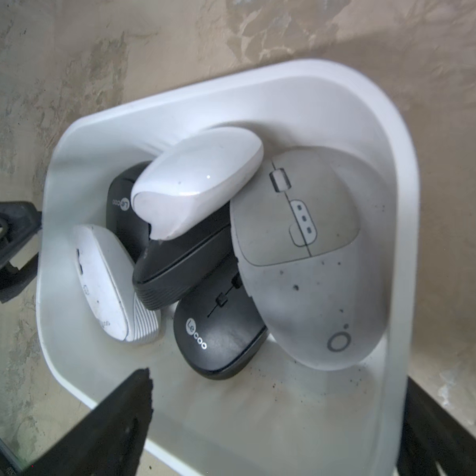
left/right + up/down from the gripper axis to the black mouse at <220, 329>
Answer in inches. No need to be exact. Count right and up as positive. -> (-1, -1)
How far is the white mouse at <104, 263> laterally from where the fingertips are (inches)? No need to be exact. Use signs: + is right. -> -4
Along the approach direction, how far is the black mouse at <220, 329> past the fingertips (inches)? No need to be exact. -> 2
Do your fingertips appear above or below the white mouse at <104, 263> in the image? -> below
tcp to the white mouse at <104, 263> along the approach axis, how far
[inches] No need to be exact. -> 3
